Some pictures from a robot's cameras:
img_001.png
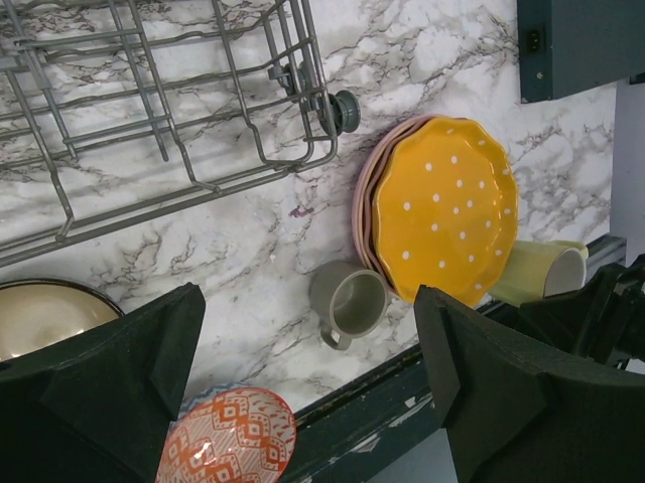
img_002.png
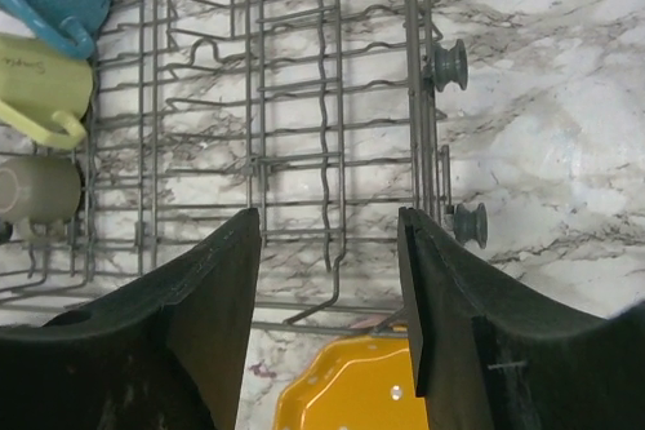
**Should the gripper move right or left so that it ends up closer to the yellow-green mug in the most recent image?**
left

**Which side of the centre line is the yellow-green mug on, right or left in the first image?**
right

